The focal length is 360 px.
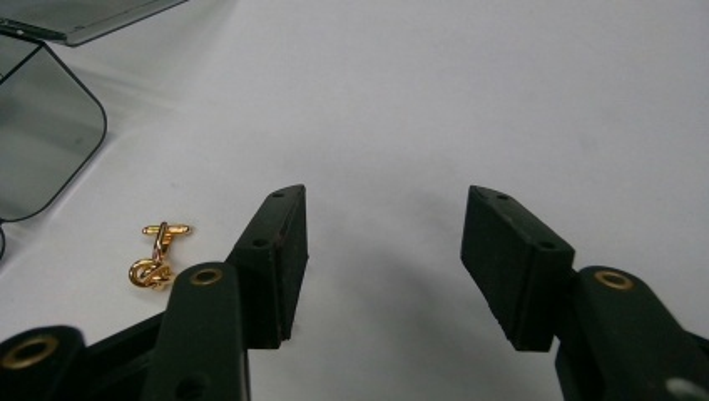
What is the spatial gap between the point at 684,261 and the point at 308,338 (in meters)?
0.129

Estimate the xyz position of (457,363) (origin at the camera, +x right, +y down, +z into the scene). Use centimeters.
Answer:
(3.2, 5.1, 11.2)

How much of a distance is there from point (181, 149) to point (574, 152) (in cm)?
16.5

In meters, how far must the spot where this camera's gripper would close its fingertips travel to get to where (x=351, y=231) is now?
0.025

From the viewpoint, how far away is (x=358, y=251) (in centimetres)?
13.1

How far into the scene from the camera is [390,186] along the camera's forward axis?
0.469ft

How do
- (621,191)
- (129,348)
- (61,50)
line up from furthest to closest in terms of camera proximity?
(61,50)
(621,191)
(129,348)

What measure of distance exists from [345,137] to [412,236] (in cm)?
5.2

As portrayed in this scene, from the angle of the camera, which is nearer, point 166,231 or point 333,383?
point 333,383

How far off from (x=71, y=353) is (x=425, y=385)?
91 millimetres

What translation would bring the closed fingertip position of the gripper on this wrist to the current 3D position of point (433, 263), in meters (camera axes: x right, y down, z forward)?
(0.019, 0.016, 0.015)

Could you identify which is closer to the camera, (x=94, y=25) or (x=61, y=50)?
(x=94, y=25)

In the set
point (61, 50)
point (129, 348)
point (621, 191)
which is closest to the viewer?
point (129, 348)

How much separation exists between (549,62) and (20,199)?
24.1 centimetres

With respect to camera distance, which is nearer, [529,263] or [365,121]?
[529,263]

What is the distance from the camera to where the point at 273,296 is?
0.071 meters

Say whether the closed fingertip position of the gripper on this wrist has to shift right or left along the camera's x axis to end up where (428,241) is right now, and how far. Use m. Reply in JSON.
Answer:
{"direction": "right", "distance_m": 0.018}

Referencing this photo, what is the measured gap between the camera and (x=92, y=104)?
0.158 m

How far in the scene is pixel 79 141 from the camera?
165 mm

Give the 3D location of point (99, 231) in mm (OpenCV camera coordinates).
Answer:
(-101, 12, 143)

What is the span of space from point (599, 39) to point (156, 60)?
0.731 feet

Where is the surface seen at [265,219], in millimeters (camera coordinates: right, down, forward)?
(-20, 4, 83)

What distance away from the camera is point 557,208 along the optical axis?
134 mm

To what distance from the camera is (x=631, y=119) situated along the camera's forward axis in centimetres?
15.2

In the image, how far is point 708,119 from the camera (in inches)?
5.87

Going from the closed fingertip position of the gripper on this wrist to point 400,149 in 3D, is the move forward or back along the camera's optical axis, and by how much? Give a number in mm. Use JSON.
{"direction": "forward", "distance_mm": 39}

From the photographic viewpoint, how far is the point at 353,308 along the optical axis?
12.2 centimetres
